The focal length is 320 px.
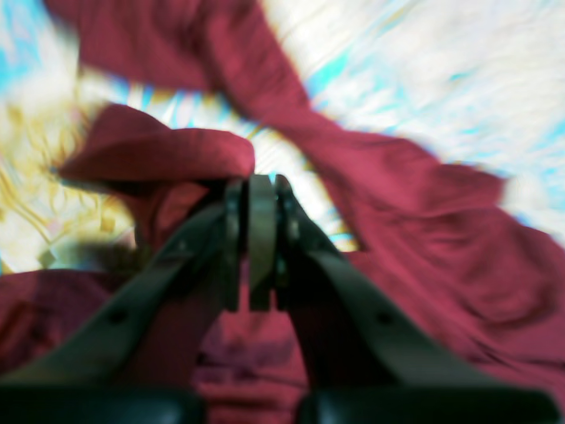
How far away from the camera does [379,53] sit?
0.237 meters

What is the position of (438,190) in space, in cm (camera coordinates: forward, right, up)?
(25.0, 11.7, 1.6)

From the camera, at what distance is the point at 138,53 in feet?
0.572

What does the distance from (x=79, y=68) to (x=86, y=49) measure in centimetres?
1.1

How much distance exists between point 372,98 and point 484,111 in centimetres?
10.8

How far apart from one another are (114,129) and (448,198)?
23.4 cm

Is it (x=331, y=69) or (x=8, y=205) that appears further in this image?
(x=331, y=69)

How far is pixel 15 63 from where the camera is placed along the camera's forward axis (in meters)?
0.149

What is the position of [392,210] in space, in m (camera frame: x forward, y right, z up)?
(0.237, 0.079, 0.001)

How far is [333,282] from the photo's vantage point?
2.87 inches

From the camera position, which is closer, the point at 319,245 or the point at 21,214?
the point at 319,245

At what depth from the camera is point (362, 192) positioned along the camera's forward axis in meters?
0.228

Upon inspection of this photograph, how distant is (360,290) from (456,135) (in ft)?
0.775

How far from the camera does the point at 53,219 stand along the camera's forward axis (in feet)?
0.499

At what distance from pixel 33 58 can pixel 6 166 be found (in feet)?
0.185

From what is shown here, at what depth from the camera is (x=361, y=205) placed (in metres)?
0.229

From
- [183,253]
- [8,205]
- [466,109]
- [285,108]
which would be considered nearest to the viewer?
[183,253]

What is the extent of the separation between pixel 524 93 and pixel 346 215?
0.673 ft

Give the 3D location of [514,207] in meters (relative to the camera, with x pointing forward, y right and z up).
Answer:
(0.280, 0.192, 0.004)

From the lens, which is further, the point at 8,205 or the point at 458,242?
the point at 458,242

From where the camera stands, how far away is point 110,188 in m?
0.160

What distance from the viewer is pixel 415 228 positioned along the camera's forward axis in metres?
0.239

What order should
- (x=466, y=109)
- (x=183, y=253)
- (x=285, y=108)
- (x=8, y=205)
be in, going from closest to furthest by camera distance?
(x=183, y=253)
(x=8, y=205)
(x=285, y=108)
(x=466, y=109)
